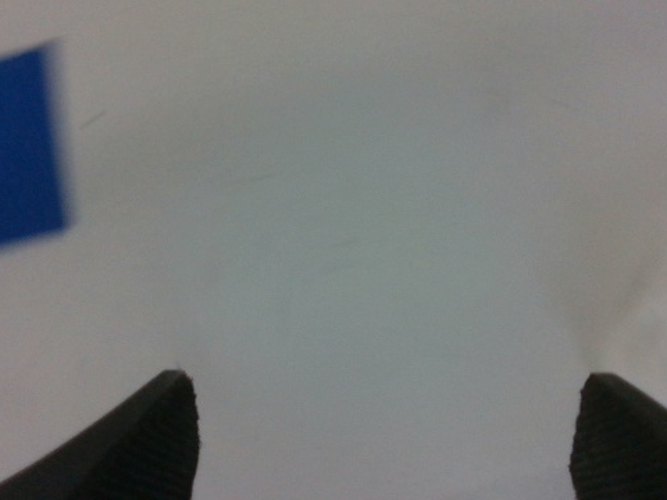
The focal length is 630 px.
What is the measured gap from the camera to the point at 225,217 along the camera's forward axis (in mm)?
338

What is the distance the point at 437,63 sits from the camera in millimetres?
325

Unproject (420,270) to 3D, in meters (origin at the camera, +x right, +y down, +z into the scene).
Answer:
(0.044, 0.010, 0.317)

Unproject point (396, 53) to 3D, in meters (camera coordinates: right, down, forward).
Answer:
(0.033, -0.103, 0.330)

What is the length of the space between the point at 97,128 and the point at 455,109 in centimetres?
19.7

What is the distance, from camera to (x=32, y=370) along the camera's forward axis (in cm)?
34.9

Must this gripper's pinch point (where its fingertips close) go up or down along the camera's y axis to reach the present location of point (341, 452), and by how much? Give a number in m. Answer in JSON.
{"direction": "down", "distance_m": 0.070}

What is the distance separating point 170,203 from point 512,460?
220 mm

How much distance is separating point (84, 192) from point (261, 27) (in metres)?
0.13

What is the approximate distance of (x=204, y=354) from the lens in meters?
0.34

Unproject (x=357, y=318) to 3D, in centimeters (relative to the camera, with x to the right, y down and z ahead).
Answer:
(1.2, 3.5, 32.1)

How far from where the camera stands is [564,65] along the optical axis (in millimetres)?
312

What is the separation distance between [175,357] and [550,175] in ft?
0.71

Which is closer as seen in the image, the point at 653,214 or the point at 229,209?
the point at 653,214

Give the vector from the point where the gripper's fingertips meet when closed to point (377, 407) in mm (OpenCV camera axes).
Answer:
(13, 47, 197)

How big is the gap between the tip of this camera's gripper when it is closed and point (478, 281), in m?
0.20

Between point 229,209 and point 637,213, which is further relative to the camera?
point 229,209

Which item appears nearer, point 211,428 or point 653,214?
point 653,214

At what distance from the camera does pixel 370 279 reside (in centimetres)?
32.2

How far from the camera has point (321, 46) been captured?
337mm

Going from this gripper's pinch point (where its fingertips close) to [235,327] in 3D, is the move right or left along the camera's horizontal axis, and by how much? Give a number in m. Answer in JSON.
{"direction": "left", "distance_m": 0.061}

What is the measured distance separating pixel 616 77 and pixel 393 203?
124 mm

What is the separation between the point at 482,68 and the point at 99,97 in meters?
0.21

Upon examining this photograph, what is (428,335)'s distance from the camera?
0.31 meters

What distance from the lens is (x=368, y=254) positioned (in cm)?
32.3
